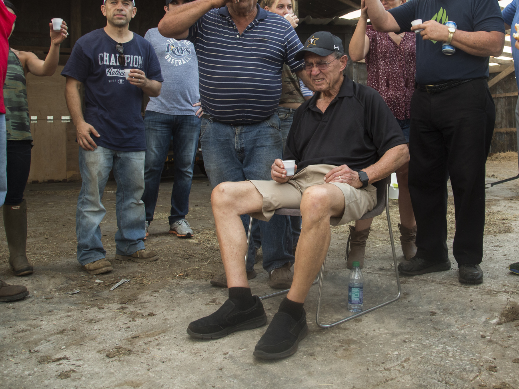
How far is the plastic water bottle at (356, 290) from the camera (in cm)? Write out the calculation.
Opposite edges: (355, 261), (355, 312)
Physical size ≈ 28.6 cm
Size in pixels = 312 − 261 = 51 px
Focal length ≈ 490 px
Distance from the camera = focal length × physical size ÷ size in pixels = 490 × 28.6 ÷ 51 = 274.8 cm
